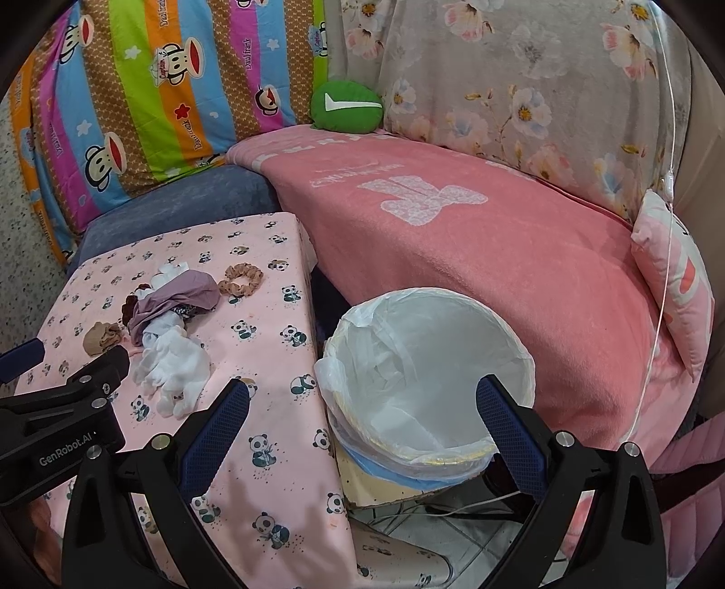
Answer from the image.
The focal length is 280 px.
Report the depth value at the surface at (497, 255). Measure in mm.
It's about 420 mm away.

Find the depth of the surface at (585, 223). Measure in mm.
That's 540 mm.

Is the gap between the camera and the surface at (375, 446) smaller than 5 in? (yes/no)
no

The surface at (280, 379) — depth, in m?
Maybe 0.294 m.

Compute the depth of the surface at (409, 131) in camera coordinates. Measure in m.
Approximately 1.072 m.

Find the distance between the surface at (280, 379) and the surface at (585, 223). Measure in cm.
About 77.0 cm.

